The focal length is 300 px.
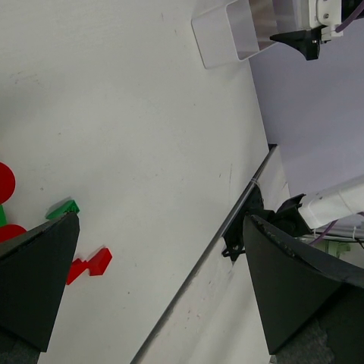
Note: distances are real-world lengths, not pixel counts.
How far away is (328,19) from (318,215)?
338 millimetres

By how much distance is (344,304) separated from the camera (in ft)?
0.209

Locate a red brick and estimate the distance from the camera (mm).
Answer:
[91,262], 353 mm

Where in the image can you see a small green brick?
[64,208]

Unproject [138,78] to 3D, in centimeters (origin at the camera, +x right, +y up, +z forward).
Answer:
(-6.2, 14.8, 42.2)

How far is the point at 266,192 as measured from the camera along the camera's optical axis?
0.798 meters

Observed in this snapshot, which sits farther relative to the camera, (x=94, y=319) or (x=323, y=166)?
(x=323, y=166)

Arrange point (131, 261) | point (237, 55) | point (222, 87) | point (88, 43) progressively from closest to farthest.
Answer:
point (88, 43) < point (131, 261) < point (237, 55) < point (222, 87)

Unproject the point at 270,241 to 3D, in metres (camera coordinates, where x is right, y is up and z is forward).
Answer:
(0.033, -0.022, 0.112)

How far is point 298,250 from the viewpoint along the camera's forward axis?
0.316ft

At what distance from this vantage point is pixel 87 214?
354mm

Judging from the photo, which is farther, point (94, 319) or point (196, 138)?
point (196, 138)

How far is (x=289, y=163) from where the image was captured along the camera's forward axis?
88.5cm

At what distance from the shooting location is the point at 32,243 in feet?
0.331

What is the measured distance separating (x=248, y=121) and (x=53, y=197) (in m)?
0.532

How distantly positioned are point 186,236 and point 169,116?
20.8 centimetres

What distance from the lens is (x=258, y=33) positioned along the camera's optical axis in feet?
1.863

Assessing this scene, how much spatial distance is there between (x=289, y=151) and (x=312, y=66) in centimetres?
24.1

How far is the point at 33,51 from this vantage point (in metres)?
0.300
